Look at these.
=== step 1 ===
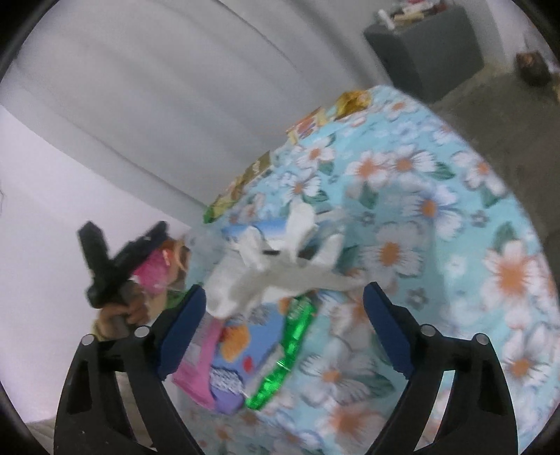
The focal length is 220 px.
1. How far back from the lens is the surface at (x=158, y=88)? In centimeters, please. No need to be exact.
72
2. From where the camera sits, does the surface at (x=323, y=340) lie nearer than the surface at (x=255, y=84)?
yes
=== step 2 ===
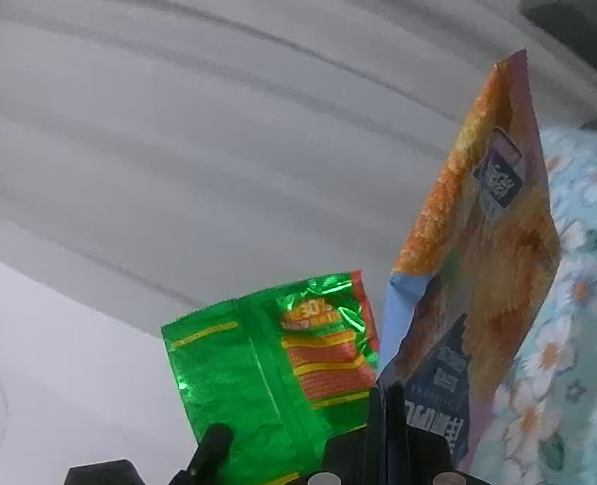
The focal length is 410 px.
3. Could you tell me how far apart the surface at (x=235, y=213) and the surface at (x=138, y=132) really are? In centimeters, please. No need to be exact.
45
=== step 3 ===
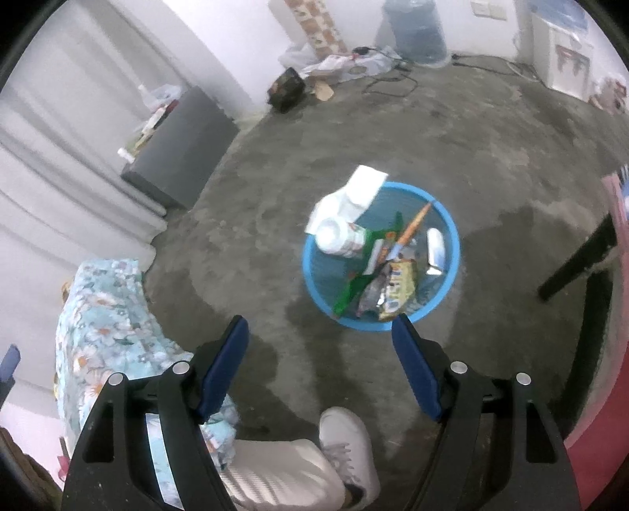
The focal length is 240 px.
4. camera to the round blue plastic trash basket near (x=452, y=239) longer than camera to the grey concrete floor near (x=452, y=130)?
no
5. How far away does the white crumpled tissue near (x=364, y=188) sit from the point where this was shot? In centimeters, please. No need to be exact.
42
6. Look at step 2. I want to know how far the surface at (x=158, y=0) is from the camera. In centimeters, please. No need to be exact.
106
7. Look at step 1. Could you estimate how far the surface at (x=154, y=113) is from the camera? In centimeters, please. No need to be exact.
81
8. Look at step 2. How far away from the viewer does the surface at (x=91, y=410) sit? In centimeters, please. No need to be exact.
143
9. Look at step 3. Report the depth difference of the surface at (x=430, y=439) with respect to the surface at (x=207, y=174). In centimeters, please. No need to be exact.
-73
